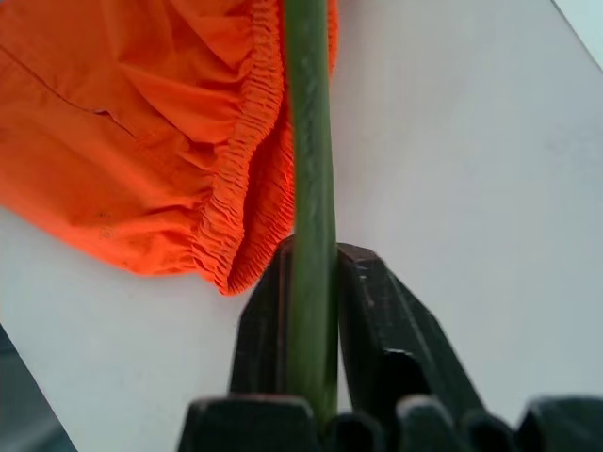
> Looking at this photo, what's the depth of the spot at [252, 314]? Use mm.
roughly 67 millimetres
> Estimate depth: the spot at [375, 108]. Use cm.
roughly 22 centimetres
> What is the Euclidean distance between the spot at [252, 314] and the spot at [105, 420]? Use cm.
roughly 15 centimetres
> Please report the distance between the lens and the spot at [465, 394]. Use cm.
roughly 6 centimetres
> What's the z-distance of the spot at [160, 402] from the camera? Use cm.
roughly 18 centimetres
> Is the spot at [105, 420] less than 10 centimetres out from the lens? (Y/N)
N
